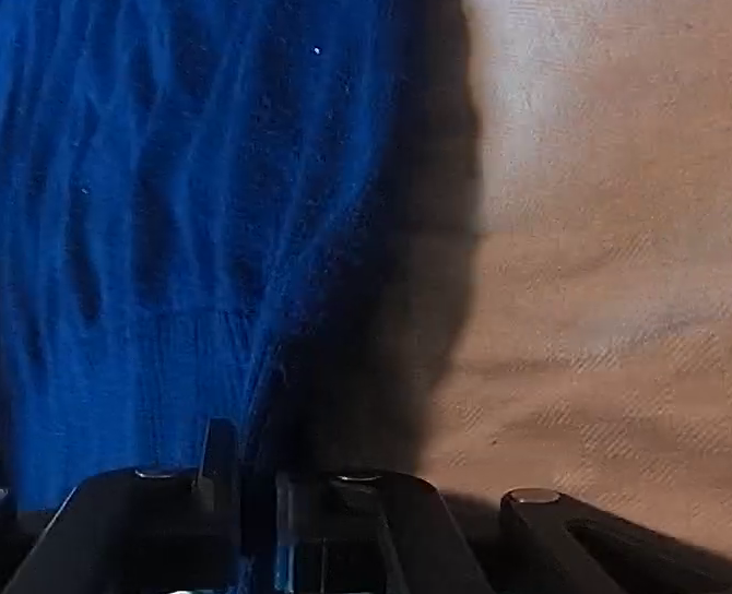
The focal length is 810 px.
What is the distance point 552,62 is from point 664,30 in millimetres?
20

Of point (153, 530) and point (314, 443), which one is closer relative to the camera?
point (153, 530)

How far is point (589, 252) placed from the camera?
0.361 feet

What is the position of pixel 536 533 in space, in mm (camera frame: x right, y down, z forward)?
(19, 25, 84)

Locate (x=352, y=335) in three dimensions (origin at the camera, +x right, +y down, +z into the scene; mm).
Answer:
(-2, 7, 140)

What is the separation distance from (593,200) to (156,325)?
0.116 metres

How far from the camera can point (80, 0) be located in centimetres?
28.7

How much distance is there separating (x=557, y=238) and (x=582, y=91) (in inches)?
0.84

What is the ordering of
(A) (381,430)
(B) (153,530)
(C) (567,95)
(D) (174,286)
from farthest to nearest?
(D) (174,286), (A) (381,430), (C) (567,95), (B) (153,530)

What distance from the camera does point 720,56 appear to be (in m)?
0.093

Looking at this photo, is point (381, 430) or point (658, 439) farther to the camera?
point (381, 430)

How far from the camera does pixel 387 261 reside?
0.144m

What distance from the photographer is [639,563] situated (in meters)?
0.084

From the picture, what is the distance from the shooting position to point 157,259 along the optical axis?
192mm

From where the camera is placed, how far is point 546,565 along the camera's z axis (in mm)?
79

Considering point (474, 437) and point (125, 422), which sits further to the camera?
point (125, 422)

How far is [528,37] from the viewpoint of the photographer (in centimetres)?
11.9

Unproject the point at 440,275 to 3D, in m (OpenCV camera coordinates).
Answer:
(0.012, -0.003, 0.134)

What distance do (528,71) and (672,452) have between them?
0.195 feet

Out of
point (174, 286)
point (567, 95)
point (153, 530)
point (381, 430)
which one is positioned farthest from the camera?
point (174, 286)

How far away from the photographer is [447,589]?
7.4cm

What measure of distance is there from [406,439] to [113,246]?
112 millimetres

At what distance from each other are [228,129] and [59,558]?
12.5 centimetres
